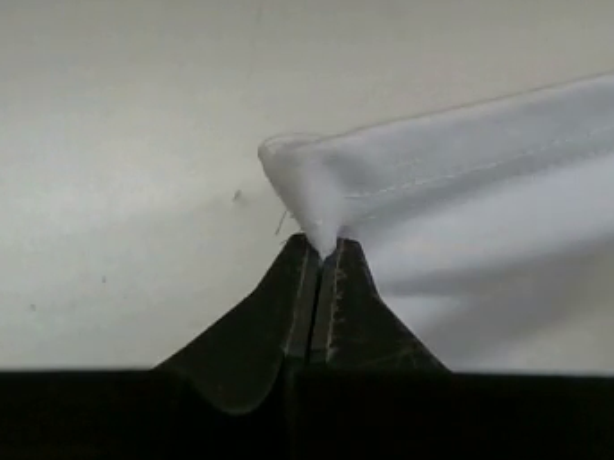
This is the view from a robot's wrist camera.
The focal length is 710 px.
How much distance separates the camera from the spot at pixel (516, 217)? Answer: approximately 18.4 centimeters
Is the spot at pixel (17, 326) more distant from the camera than 20 centimeters? Answer: yep
Quick one: depth of the spot at pixel (34, 70)? Answer: approximately 38.9 centimeters
Can you tell if the spot at pixel (448, 99) is more than 37 centimeters away from the camera? Answer: yep
Is the spot at pixel (324, 124) less than 60 centimeters away from where the picture was taken? Answer: yep
Checking: how far is the spot at pixel (249, 212) from my camera right now? Answer: approximately 41.4 centimeters
